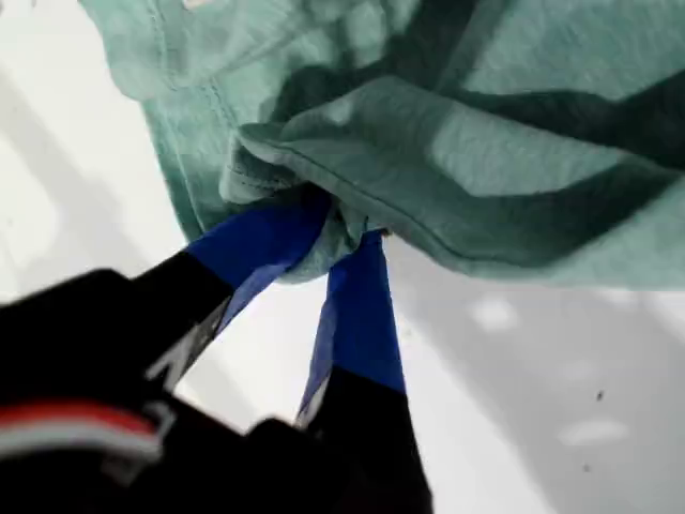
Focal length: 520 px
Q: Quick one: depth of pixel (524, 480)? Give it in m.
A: Its depth is about 0.180m.
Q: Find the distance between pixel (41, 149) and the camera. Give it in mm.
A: I'd estimate 223mm.
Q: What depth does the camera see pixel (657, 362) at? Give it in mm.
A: 134mm, roughly.
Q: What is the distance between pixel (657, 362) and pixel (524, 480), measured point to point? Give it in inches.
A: Roughly 2.7in.
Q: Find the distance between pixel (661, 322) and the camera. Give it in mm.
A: Pixel (661, 322) sits about 129mm away.
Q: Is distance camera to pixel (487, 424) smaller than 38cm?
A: Yes.
